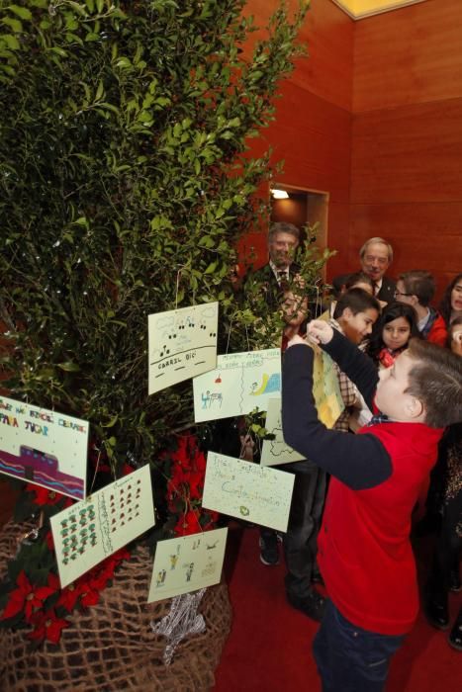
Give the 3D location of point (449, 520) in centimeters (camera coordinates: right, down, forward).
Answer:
(89, 71, 184)

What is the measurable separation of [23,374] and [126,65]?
24.1 inches

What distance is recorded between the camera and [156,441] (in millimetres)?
1235

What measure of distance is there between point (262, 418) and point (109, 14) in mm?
976

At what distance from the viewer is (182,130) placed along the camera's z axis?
3.21ft

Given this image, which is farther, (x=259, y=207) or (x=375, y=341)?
(x=375, y=341)

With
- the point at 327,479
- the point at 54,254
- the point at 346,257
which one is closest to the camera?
the point at 54,254

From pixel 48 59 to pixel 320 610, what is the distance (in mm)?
1990

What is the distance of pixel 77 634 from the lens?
3.81ft

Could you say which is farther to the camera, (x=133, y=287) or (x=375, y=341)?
(x=375, y=341)

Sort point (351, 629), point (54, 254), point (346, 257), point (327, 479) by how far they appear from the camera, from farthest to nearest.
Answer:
point (346, 257) > point (327, 479) > point (351, 629) > point (54, 254)

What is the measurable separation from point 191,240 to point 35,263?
34 centimetres

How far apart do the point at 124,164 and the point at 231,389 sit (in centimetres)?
61

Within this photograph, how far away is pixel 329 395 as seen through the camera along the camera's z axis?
122cm

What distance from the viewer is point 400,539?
44.6 inches

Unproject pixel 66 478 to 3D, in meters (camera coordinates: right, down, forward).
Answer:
(-0.36, 0.29, 0.98)

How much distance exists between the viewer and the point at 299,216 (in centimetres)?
459

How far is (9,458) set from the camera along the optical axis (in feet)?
3.48

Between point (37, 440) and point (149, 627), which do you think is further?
point (149, 627)

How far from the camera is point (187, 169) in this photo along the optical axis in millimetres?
987

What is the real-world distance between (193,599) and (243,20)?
158 centimetres

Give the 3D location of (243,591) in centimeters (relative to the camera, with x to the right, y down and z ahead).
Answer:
(6, 106, 196)

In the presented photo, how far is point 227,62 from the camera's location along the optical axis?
3.46 feet
